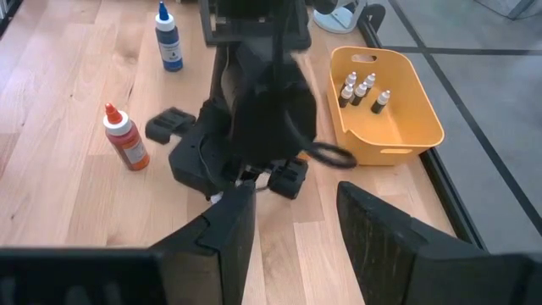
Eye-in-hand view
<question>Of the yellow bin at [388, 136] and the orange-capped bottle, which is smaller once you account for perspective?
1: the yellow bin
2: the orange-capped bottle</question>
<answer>2: the orange-capped bottle</answer>
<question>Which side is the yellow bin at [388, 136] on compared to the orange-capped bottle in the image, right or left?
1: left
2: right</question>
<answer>2: right</answer>
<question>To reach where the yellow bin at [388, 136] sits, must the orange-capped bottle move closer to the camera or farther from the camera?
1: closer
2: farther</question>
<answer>2: farther</answer>
